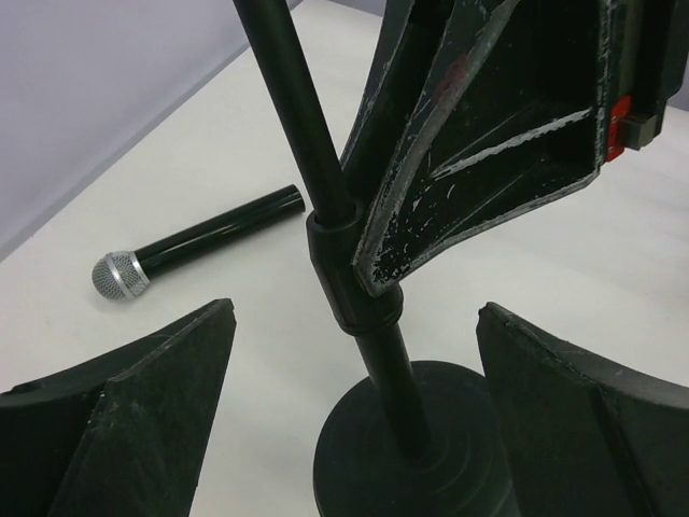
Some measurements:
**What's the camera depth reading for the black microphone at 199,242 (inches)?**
17.5 inches.

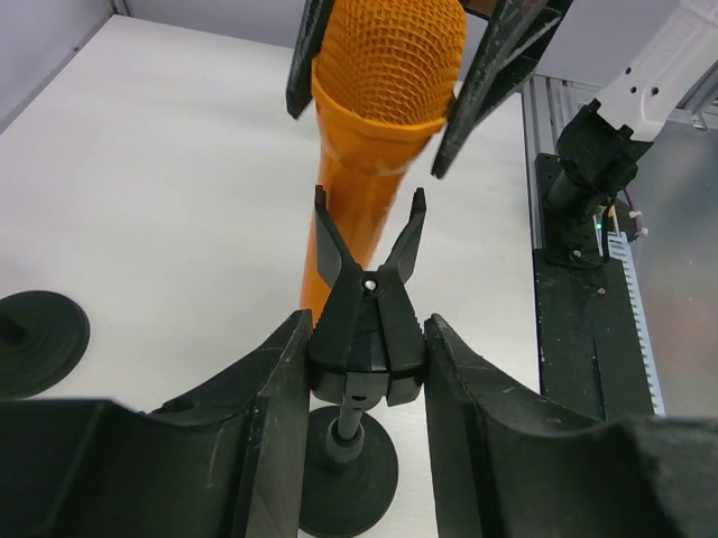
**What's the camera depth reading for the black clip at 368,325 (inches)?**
5.1 inches.

